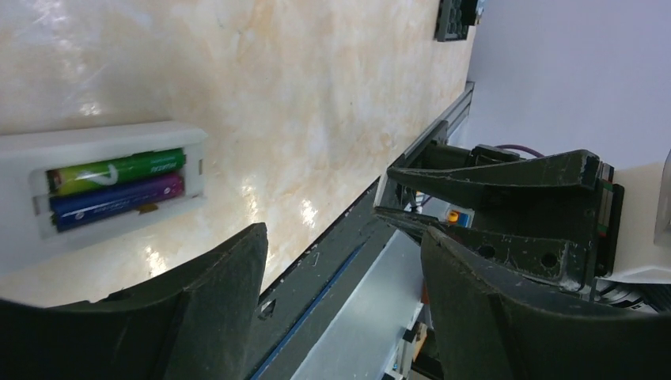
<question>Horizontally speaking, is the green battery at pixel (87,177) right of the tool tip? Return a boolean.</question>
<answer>false</answer>
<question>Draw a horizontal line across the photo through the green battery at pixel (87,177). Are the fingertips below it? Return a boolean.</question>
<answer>true</answer>
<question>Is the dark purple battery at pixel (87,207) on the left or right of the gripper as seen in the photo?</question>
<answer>left</answer>
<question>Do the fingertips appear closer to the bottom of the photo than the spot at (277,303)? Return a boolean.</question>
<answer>false</answer>
